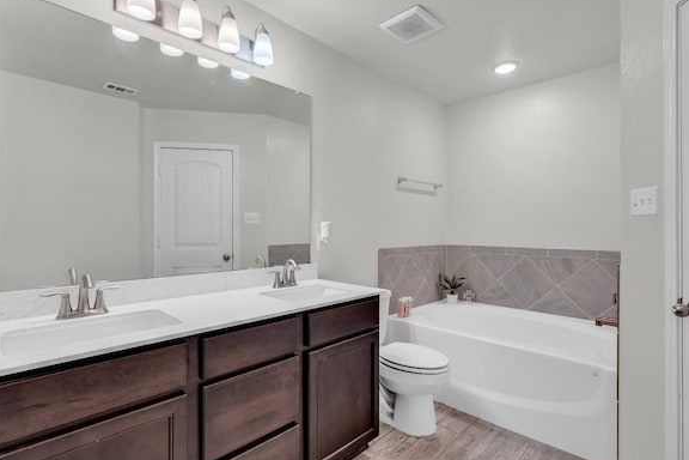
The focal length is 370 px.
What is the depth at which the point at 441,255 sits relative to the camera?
12.3ft

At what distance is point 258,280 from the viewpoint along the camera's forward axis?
7.17 feet

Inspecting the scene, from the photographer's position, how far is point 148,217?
1.79 m

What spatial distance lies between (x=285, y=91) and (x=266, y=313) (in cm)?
145

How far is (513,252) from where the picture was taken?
3353 mm

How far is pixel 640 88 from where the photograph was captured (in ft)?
5.09

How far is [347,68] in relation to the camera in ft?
9.02

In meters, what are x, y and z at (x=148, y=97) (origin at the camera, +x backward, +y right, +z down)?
(-1.80, -0.95, -0.64)

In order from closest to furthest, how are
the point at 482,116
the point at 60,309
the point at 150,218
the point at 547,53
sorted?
the point at 60,309 < the point at 150,218 < the point at 547,53 < the point at 482,116

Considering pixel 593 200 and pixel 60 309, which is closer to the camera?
pixel 60 309

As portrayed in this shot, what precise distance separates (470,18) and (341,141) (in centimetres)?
110

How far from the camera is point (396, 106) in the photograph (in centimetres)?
320

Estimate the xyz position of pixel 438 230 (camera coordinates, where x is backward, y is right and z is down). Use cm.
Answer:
(-371, 93, 1)

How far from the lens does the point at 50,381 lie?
39.1 inches

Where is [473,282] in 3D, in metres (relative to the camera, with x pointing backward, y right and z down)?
(-3.61, 1.24, 0.50)

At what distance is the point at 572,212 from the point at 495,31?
1.57 metres

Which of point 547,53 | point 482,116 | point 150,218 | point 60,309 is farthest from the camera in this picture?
point 482,116

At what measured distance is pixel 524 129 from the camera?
3.29 metres

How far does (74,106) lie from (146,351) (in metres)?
1.12

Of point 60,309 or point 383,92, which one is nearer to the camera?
point 60,309

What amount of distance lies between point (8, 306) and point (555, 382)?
266 centimetres

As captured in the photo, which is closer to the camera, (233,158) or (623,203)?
(623,203)

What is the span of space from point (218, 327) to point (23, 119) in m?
1.12
